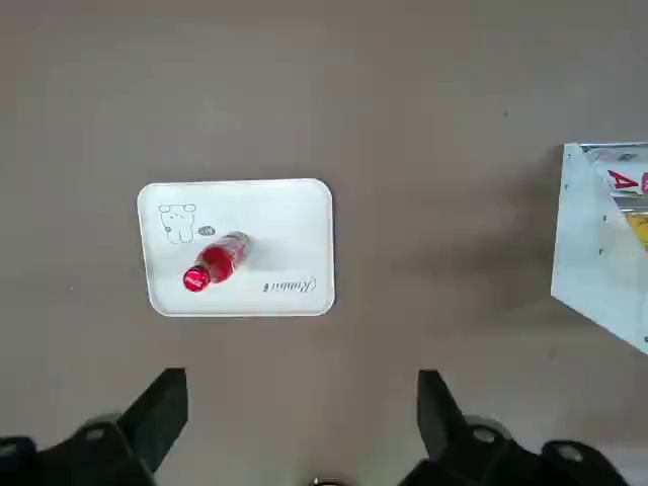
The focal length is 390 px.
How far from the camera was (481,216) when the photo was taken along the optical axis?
0.60m

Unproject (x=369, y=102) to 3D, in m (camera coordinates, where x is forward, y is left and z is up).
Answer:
(0.578, -0.064, 0.215)

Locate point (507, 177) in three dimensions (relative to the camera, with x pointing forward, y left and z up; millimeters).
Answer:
(591, -275, 107)

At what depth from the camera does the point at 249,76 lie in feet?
1.89

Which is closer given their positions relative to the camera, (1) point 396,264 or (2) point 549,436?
(1) point 396,264

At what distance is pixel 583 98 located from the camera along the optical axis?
56.3 cm

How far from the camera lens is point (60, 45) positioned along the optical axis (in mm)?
580

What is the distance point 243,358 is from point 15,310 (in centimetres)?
40.5

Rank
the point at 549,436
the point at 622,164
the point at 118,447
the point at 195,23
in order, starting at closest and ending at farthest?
the point at 118,447 < the point at 622,164 < the point at 195,23 < the point at 549,436

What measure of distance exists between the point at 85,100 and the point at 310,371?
55.9cm

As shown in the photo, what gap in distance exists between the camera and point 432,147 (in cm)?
58.7

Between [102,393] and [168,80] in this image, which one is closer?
[168,80]

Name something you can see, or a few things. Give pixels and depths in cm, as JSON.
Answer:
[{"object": "Coca-Cola", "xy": [215, 263], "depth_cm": 49.6}]

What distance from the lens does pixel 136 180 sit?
0.62 meters

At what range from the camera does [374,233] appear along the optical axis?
0.62 meters

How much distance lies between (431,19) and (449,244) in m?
0.33

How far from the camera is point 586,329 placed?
0.64 metres

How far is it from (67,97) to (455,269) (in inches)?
25.90
